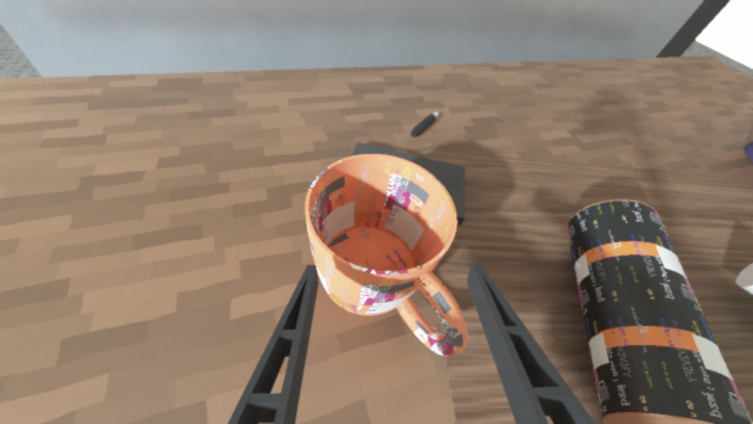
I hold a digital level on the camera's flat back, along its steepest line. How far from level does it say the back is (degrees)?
Approximately 39°
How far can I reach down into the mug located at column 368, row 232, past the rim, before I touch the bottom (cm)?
Approximately 6.4 centimeters
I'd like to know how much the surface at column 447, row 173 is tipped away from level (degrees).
Approximately 0°
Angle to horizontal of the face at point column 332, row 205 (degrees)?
Approximately 85°
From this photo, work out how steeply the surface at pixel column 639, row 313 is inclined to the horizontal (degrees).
Approximately 44°
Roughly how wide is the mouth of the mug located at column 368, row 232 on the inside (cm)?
Approximately 7.2 centimeters
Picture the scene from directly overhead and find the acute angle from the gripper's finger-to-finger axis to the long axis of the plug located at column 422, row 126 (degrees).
Approximately 53°
